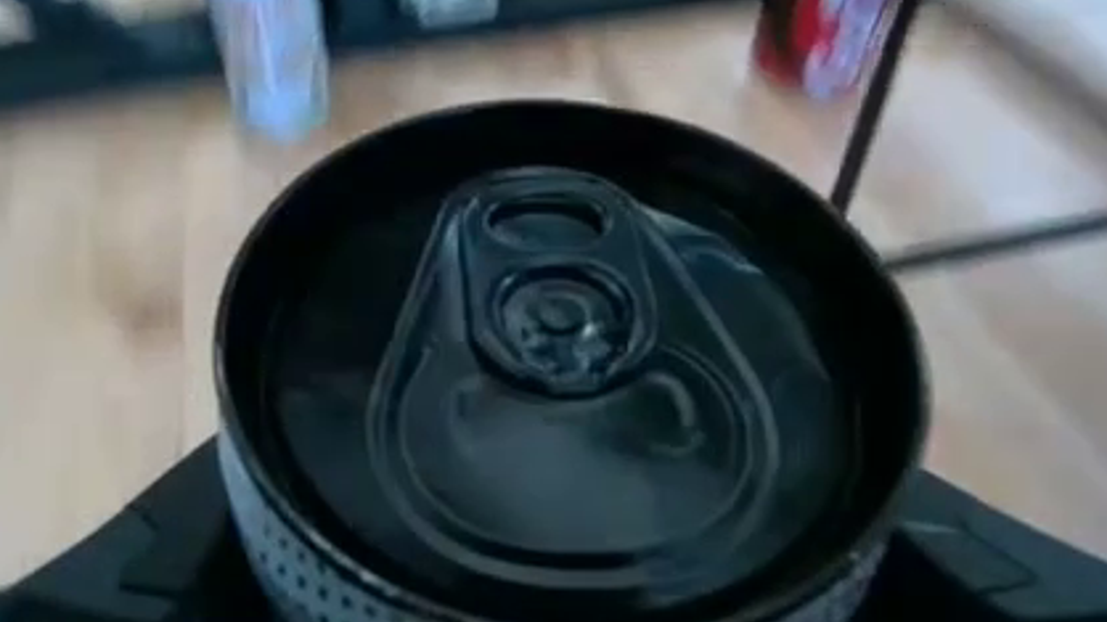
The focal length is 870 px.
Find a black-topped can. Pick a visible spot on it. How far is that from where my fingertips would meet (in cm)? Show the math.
Where the fingertips would meet: at (521, 459), depth ≈ 10.9 cm
Black-topped can: at (576, 379), depth ≈ 7.5 cm
Ahead = object depth - fingertip depth = 7.5 - 10.9 = -3.4 cm
Right of the fingertips ≈ 0.1 cm
Down from the fingertips ≈ -1.3 cm
Straight-line distance = √(ahead² + right² + down²) = √((-3.4)² + 0.1² + (-1.3)²) = 3.6 cm
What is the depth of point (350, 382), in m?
0.080
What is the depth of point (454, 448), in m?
0.073
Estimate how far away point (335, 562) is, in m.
0.065
